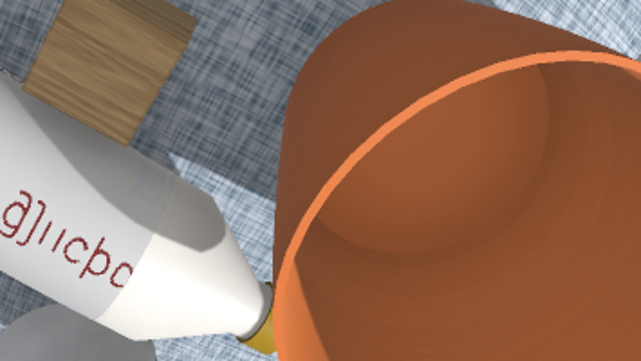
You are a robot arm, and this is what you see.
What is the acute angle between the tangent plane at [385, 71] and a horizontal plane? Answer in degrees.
around 86 deg
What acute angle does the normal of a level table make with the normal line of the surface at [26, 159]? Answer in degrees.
around 47 deg
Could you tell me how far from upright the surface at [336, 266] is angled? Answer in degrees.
around 6 deg
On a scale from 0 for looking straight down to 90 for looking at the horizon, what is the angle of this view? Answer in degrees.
around 29 deg
